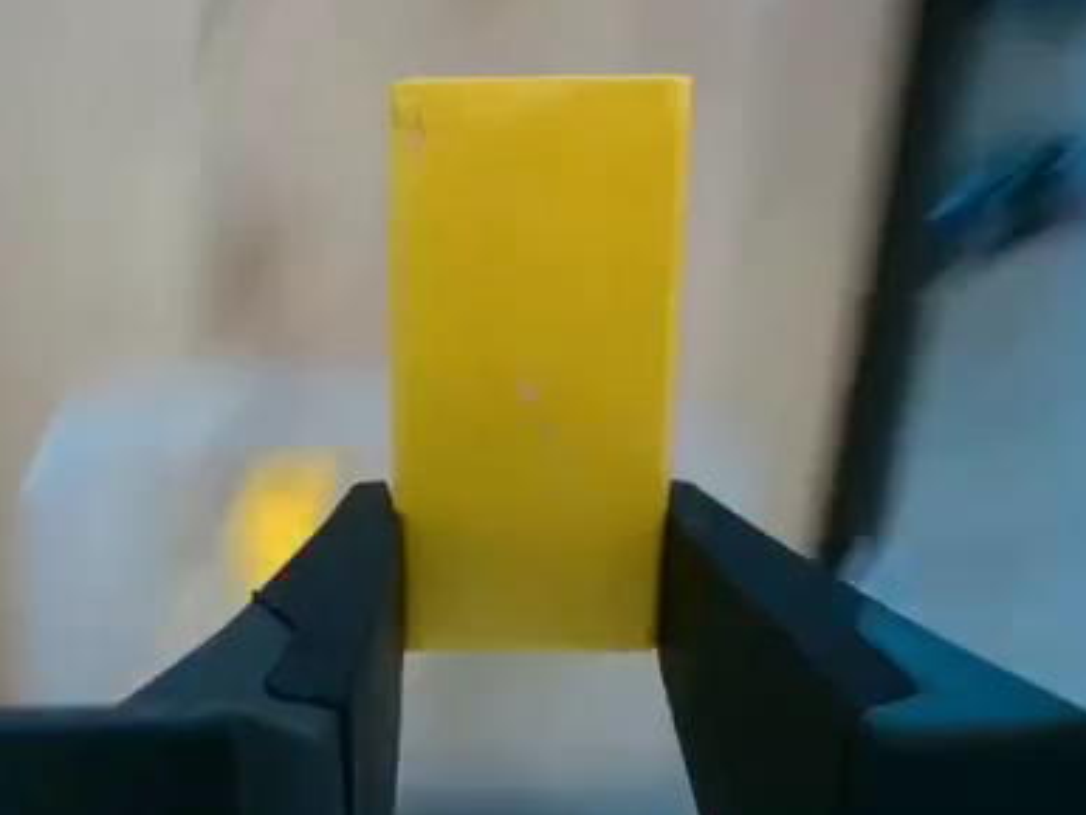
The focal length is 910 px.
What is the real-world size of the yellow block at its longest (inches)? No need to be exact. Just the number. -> 2
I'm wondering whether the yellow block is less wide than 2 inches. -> Yes
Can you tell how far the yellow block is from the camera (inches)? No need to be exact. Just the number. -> 3
